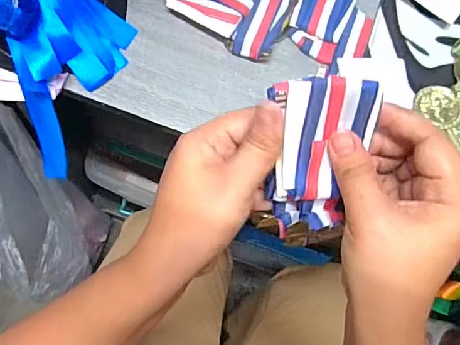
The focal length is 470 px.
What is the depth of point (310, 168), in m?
0.27
